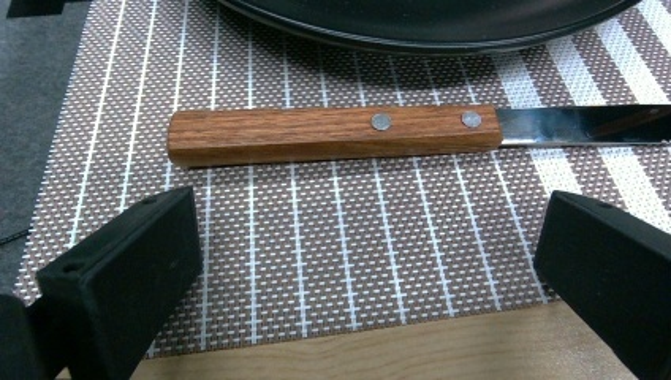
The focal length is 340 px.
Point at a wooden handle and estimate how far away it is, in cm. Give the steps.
Position in the image: (241, 136)
Edges: (168, 139), (498, 130)
Span in pixels = sqrt((498 - 168)^2 + (139 - 130)^2) = 330 px
Real span ≈ 9.7 cm
Depth = focal length * real span / span in pixels = 340 * 9.7 / 330 = 10.0 cm
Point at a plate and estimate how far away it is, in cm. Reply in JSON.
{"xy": [413, 27], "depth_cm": 10.9}
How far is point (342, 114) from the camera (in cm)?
10.2
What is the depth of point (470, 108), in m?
0.105
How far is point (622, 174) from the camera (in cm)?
10.6
